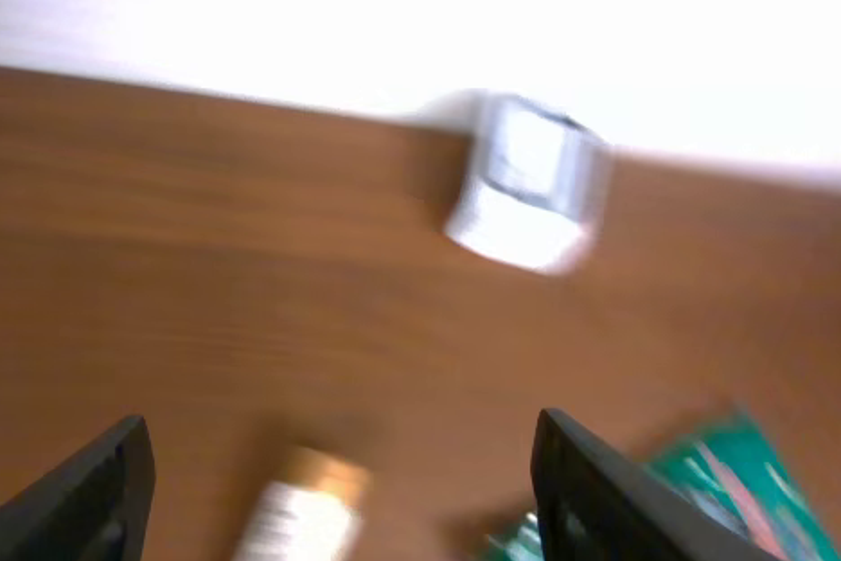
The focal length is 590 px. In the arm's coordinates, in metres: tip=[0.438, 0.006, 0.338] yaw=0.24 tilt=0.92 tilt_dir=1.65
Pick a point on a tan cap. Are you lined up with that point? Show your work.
Tan cap: at (318, 471)
Spot straight below the gripper: (239, 502)
Offset right in the image ≈ 0.049 m
Offset up in the image ≈ 0.018 m
Image right, in the arm's axes = (cos(yaw), sin(yaw)) = (cos(0.24), sin(0.24)) = (0.971, 0.238)
Image up, in the arm's axes = (-sin(yaw), cos(yaw)) = (-0.238, 0.971)
Move = offset right × image right + offset up × image up = 0.049 × (0.971, 0.238) + 0.018 × (-0.238, 0.971) = (0.043, 0.029) m
Goal = tip + move = (0.438, 0.006) + (0.043, 0.029) = (0.481, 0.035) m
Distance to move = √(0.043² + 0.029²) = 0.052 m
Lined up (within 0.02 m)? 0.052 ≥ 0.02, so no
